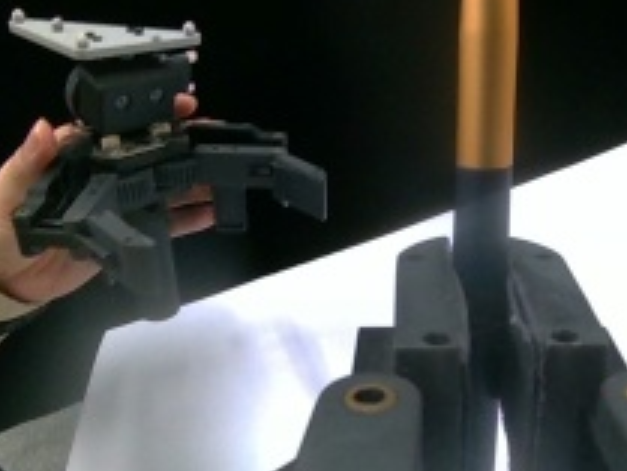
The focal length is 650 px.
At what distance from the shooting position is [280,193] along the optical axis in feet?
1.156

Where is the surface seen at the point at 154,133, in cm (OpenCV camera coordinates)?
(-8.1, -5.3, 35.9)

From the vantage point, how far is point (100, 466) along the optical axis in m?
0.390

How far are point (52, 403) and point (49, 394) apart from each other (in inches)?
1.31

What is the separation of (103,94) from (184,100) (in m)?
0.057

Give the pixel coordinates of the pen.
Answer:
(484, 88)

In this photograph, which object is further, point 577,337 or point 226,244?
point 226,244

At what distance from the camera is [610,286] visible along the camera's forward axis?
14.79 inches

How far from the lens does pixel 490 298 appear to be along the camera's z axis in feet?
0.271

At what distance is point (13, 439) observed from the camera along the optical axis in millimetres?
1654

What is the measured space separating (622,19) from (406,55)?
0.499 meters

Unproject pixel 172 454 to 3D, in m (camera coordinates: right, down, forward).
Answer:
(-0.077, 0.122, 0.376)

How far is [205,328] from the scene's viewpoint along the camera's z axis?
50.3 centimetres

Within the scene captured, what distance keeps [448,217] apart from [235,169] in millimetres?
237

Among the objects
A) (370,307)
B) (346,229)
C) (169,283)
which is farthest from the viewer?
(346,229)

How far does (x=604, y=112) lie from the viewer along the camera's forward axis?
140.0 cm

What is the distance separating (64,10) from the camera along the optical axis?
3.791 ft

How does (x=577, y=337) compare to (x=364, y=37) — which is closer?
(x=577, y=337)
